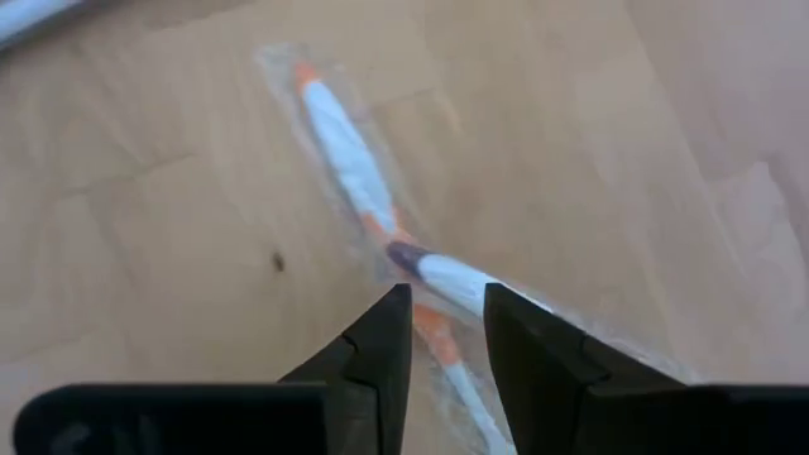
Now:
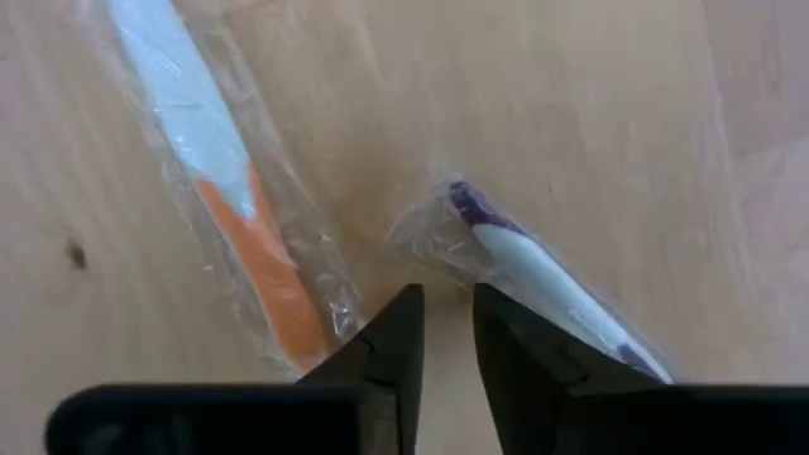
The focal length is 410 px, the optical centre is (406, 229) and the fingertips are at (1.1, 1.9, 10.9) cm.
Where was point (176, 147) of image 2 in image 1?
[347, 190]
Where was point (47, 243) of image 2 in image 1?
[259, 252]
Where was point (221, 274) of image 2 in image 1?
[373, 282]
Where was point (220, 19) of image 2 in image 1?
[369, 113]
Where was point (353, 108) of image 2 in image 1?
[449, 159]
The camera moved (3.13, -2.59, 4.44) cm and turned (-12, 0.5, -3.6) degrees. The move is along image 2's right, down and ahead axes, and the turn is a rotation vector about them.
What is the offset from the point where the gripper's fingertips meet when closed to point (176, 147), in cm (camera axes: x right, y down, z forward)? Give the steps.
Same point in image 1: (347, 190)
Lens distortion: small
With the camera's turn undone = (347, 190) rotated by (12, -0.5, 3.6) degrees = (346, 96)
Disparity in x = 346 - 176 = 170 px
Pixels from centre = 346 - 406 = -60 px
Depth = (focal length × move right - pixels from centre × move ahead) / disparity = (410 × 3.13 - (-60) × 4.44) / 170 = (1283.3 - (-266.4)) / 170 = 1549.7 / 170 = 9.1 cm
Right of the camera = (x - centre x) × depth / focal length = (176 - 406) × 9.1 / 410 = -5.1 cm
Down from the camera = (y - centre y) × depth / focal length = (147 - 229) × 9.1 / 410 = -1.8 cm
Offset = (right, down, depth) - fingertips = (-5.1, -1.8, 9.1) - (1.1, 1.9, 10.9) = (-6.2, -3.7, -1.8) cm
Would closing now pinch that exact spot? no
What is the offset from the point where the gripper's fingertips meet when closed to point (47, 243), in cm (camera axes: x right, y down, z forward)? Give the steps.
Same point in image 1: (259, 252)
Lens distortion: small
With the camera's turn undone = (259, 252) rotated by (12, -0.5, 3.6) degrees = (255, 156)
Disparity in x = 255 - 47 = 208 px
Pixels from centre = 255 - 406 = -151 px
Depth = (focal length × move right - pixels from centre × move ahead) / disparity = (410 × 3.13 - (-151) × 4.44) / 208 = (1283.3 - (-670.44)) / 208 = 1953.74 / 208 = 9.4 cm
Right of the camera = (x - centre x) × depth / focal length = (47 - 406) × 9.4 / 410 = -8.2 cm
Down from the camera = (y - centre y) × depth / focal length = (243 - 229) × 9.4 / 410 = 0.3 cm
Offset = (right, down, depth) - fingertips = (-8.2, 0.3, 9.4) - (1.1, 1.9, 10.9) = (-9.3, -1.6, -1.5) cm
Would closing now pinch that exact spot? no
